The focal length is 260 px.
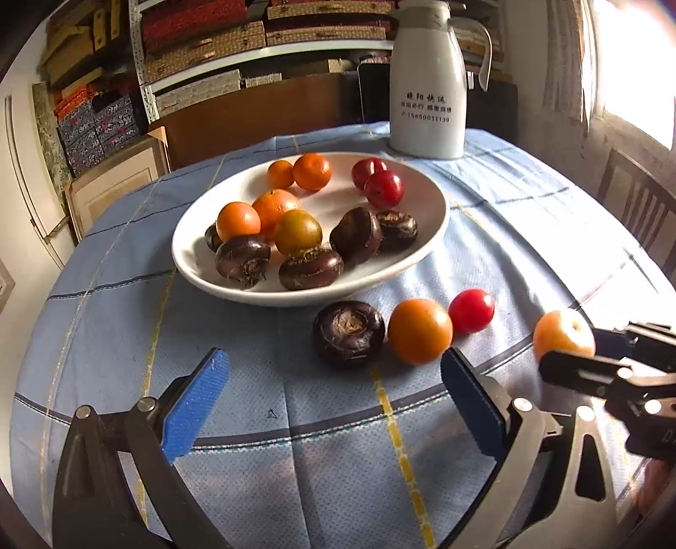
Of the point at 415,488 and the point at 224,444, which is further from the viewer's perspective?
the point at 224,444

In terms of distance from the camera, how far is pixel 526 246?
208mm

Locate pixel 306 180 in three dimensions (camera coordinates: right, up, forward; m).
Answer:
(-0.031, 0.109, 0.277)

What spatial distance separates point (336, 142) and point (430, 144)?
0.19 metres

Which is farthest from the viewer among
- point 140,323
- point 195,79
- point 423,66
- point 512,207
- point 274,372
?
point 195,79

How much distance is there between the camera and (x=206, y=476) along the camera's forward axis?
3.89 inches

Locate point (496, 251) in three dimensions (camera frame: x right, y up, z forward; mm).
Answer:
(151, 25, 207)

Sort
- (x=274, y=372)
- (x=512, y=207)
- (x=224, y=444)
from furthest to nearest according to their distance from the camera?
(x=512, y=207) → (x=274, y=372) → (x=224, y=444)

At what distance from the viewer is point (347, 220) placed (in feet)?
0.60

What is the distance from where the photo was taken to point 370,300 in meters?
0.18

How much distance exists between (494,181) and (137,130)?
1.38m

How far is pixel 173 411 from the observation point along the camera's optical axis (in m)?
0.06

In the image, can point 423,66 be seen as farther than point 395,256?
Yes

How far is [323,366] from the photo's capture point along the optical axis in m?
0.15

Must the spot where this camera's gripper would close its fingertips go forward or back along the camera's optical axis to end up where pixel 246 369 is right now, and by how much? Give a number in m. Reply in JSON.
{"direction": "forward", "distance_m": 0.019}

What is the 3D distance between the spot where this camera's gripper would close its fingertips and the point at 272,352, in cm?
4.9

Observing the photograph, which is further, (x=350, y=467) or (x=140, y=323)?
(x=140, y=323)

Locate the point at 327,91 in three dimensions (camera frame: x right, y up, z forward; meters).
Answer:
(-0.029, 0.811, 0.917)

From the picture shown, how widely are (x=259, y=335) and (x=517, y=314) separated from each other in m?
0.19

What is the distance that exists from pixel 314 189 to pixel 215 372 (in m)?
0.24

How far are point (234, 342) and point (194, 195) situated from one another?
0.30 meters

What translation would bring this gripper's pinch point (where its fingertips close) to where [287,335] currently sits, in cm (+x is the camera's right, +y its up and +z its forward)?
(-3.0, -0.3, 3.6)

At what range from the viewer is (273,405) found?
0.433 ft

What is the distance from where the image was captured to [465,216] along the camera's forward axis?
24.8 centimetres

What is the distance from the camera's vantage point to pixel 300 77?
85.6cm

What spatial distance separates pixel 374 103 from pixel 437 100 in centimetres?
78.0

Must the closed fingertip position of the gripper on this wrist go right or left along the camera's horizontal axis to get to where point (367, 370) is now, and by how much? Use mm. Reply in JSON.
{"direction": "right", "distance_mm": 20}
